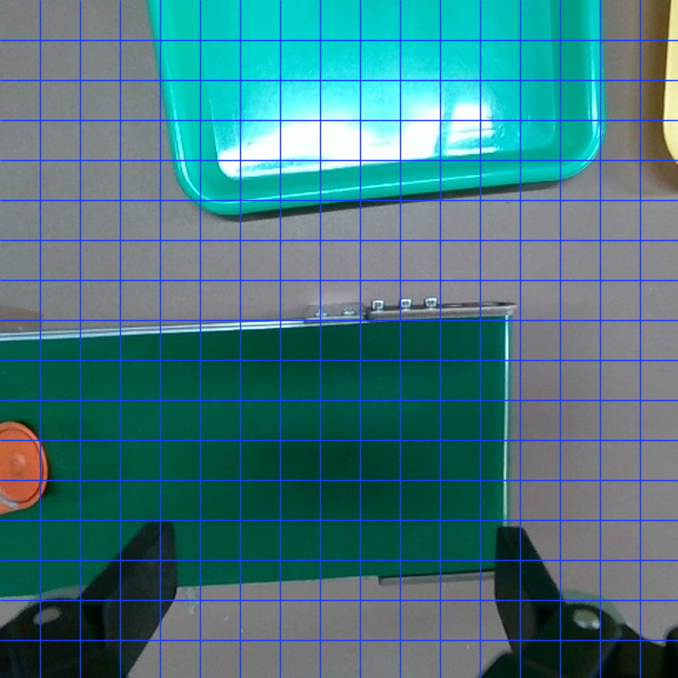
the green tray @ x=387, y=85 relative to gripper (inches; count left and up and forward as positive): (-0.8, 7.7, 7.6)
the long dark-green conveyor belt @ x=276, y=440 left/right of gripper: left
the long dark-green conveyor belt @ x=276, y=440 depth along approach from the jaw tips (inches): 5.3
